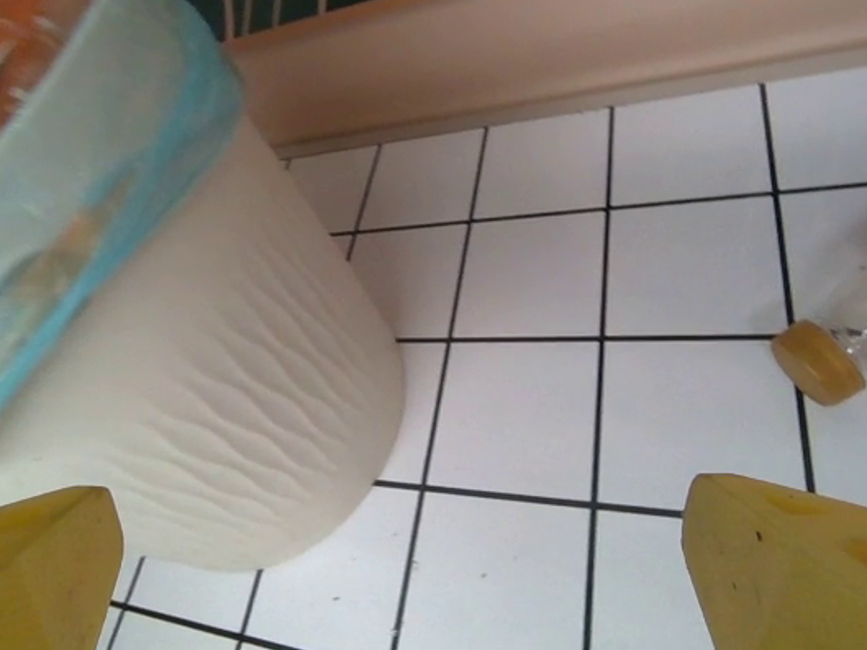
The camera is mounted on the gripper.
> If a hand at the photo's centre reaches for the bottle located at (851, 343), does it go left or right?
Right
> Turn this photo upside down. Is the gripper then to the left or right of the tan cap located at (807, 351)?
Right
